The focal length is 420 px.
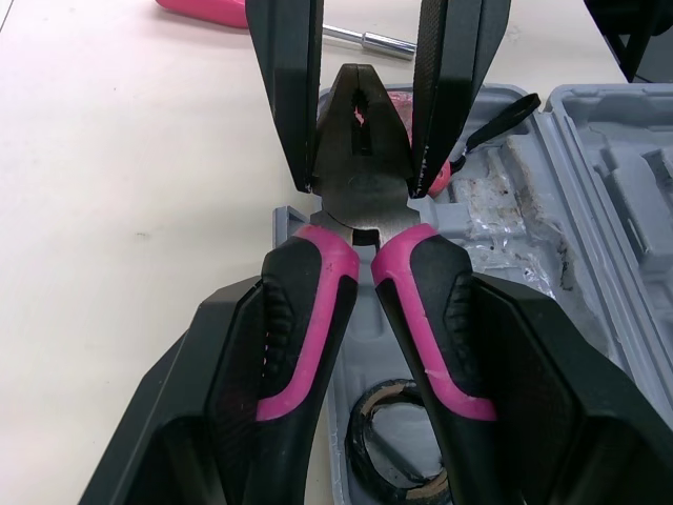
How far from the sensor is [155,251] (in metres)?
0.197

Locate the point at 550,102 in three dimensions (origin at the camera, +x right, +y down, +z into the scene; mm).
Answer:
(118, -82, 219)

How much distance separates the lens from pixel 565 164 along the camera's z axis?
8.12 inches

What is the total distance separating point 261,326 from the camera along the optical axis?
0.082m

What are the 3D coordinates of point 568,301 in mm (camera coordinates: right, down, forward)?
(103, 20, 177)

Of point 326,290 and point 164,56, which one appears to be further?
point 164,56

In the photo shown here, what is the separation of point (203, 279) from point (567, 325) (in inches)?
6.21

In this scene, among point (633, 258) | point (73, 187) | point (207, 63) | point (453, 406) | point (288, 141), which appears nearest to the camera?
point (453, 406)

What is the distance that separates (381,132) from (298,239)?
42 millimetres

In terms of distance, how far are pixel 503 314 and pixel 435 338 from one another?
0.042ft

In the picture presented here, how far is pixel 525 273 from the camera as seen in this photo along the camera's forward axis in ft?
0.601

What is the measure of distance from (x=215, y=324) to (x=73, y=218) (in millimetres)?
178

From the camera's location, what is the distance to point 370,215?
0.335 feet

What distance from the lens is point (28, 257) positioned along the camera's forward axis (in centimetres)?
19.7

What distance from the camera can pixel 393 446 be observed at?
5.99 inches

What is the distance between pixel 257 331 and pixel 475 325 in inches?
1.65

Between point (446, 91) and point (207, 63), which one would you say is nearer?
point (446, 91)

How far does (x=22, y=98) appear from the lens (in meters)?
0.246

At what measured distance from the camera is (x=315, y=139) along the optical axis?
11.3cm

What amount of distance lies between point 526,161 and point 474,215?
44 millimetres

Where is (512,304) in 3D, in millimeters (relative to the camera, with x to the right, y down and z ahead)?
(32, 9, 73)

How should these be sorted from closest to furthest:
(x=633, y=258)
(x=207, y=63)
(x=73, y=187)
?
(x=633, y=258) < (x=73, y=187) < (x=207, y=63)

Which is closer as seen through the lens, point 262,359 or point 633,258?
point 262,359
